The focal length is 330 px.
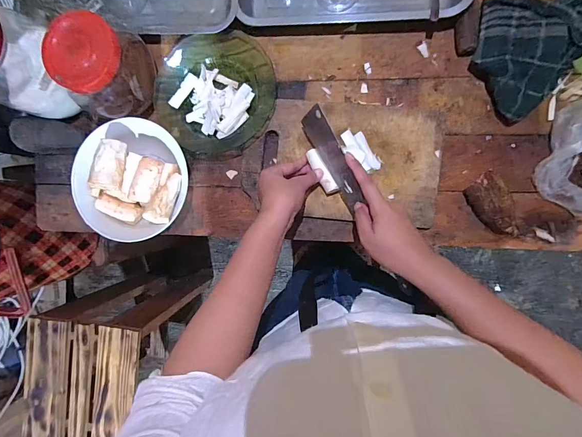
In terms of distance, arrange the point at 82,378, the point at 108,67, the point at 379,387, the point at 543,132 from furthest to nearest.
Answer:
the point at 82,378, the point at 543,132, the point at 108,67, the point at 379,387

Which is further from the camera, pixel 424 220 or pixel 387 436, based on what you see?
pixel 424 220

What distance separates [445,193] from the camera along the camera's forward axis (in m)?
0.52

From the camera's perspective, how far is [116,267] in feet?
4.57

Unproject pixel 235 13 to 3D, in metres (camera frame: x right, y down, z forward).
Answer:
(-0.086, -0.312, 0.501)

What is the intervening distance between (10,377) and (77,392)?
2.103ft

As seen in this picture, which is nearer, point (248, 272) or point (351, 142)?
point (248, 272)

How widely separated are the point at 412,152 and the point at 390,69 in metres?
0.14

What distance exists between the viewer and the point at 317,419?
18.6cm

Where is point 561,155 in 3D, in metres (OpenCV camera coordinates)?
(0.366, -0.085, 0.466)

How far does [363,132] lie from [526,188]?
25.2 centimetres

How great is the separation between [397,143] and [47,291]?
53.49 inches

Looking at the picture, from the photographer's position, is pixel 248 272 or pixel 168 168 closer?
pixel 248 272

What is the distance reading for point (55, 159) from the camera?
0.58 m

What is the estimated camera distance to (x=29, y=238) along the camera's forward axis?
674 millimetres

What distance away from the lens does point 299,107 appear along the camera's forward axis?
52.3 centimetres

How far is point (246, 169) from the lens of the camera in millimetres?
530

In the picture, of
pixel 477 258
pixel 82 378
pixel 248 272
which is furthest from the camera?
pixel 477 258

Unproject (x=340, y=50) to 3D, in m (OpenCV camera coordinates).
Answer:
(0.078, -0.267, 0.531)

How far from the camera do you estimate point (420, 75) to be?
1.705 ft

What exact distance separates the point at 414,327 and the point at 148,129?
46.4 centimetres

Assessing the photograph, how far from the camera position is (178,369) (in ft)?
1.10

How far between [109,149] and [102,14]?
248mm
